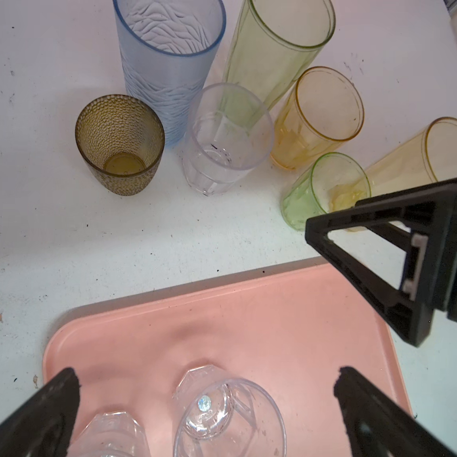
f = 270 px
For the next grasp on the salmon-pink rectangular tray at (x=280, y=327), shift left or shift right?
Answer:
right
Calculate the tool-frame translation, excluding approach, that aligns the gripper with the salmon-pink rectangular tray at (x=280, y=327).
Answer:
It's 0.087 m right and 0.141 m down.
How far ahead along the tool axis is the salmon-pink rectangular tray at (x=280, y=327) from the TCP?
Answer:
Close to 0.168 m.
